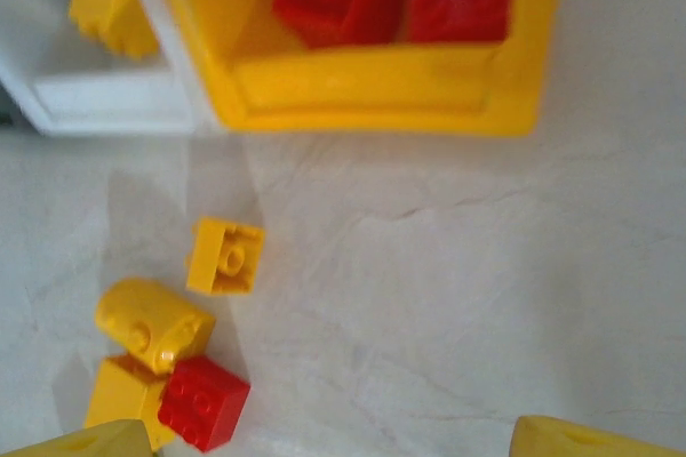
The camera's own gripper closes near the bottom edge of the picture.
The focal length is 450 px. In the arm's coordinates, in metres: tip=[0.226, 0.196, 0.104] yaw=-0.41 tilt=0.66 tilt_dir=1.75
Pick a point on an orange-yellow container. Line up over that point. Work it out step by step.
Orange-yellow container: pixel (266, 82)
Where the gripper would land: (423, 375)
Error right in the image: about -0.043 m
Error up in the image: about 0.110 m
Image right, in the arm's axes = (cos(yaw), sin(yaw)) = (cos(-0.41), sin(-0.41)) = (0.917, -0.399)
Image up, in the arm's axes = (-sin(yaw), cos(yaw)) = (0.399, 0.917)
Move = error right * image right + error up * image up = -0.043 * (0.917, -0.399) + 0.110 * (0.399, 0.917) = (0.004, 0.118) m
New position = tip + move = (0.226, 0.196) + (0.004, 0.118) = (0.230, 0.314) m
Length of the move = sqrt(0.004^2 + 0.118^2) = 0.118 m
Lined up to begin with (within 0.02 m)? 0.118 >= 0.02, so no
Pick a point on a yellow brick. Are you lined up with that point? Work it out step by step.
Yellow brick: pixel (224, 258)
Where the gripper would land: (423, 375)
Error right in the image: about -0.078 m
Error up in the image: about 0.049 m
Image right, in the arm's axes = (cos(yaw), sin(yaw)) = (cos(-0.41), sin(-0.41)) = (0.917, -0.399)
Image up, in the arm's axes = (-sin(yaw), cos(yaw)) = (0.399, 0.917)
Move = error right * image right + error up * image up = -0.078 * (0.917, -0.399) + 0.049 * (0.399, 0.917) = (-0.052, 0.076) m
New position = tip + move = (0.226, 0.196) + (-0.052, 0.076) = (0.174, 0.272) m
Length of the move = sqrt((-0.052)^2 + 0.076^2) = 0.092 m
Lined up (within 0.02 m)? 0.092 >= 0.02, so no
